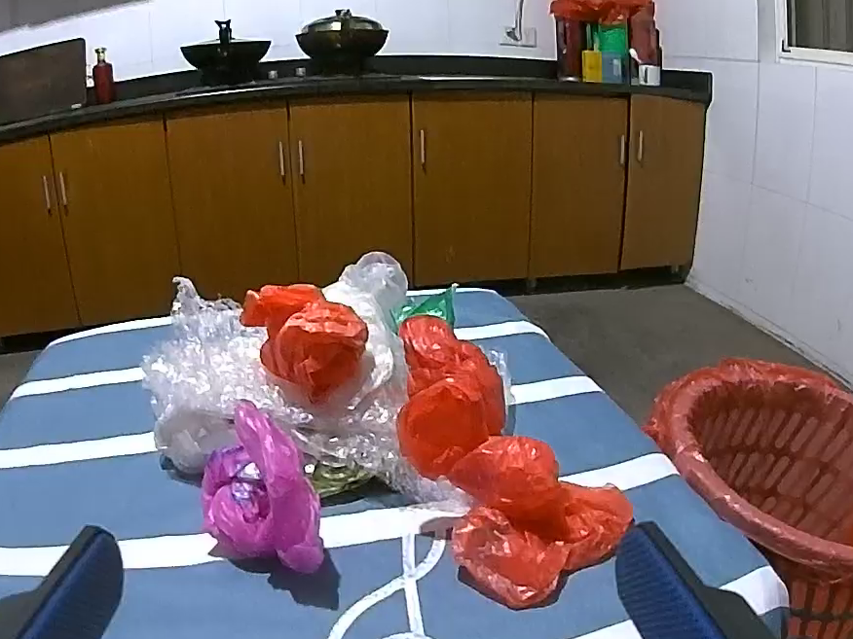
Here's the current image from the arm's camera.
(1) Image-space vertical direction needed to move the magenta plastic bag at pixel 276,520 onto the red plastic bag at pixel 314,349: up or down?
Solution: Up
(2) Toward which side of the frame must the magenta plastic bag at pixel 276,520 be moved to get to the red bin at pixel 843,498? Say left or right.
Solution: Right
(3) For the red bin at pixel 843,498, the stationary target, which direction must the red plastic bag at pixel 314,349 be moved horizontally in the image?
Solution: Right
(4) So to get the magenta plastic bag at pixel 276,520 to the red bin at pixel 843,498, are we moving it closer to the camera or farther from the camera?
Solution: Farther
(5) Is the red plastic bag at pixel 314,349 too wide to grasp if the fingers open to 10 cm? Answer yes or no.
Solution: No
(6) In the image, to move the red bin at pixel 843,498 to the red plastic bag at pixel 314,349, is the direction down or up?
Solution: Up
